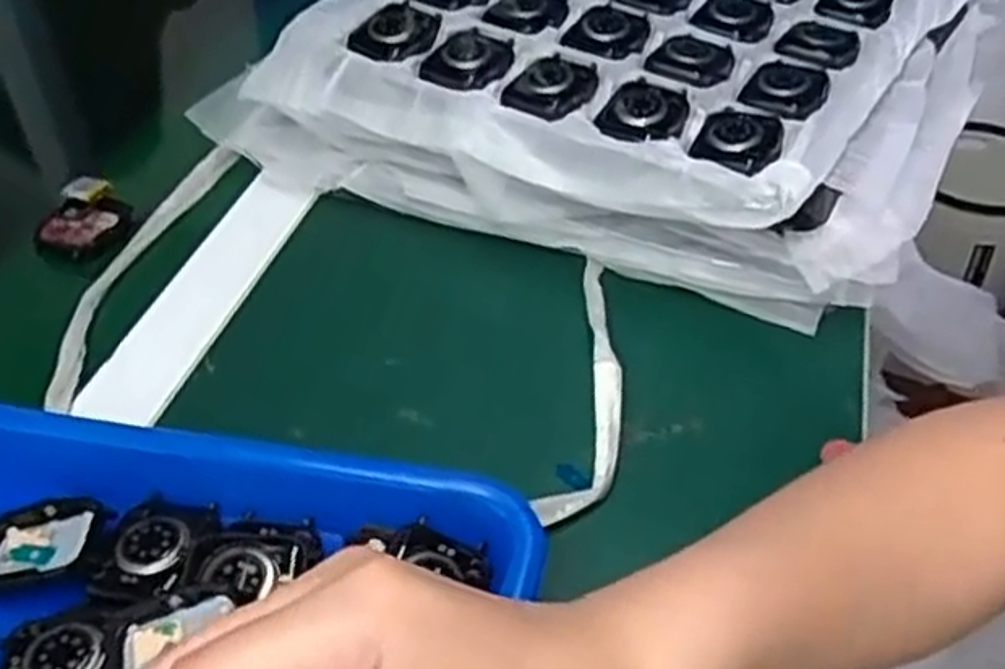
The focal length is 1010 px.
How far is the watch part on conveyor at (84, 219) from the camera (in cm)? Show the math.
Endpoints: (107, 181), (56, 257)
Actual size ≈ 4.7 cm
Size in pixels = sqrt((107 - 56)^2 + (257 - 181)^2) = 92 px
Distance = focal length * actual size / size in pixels = 1010 * 4.7 / 92 = 51.6 cm
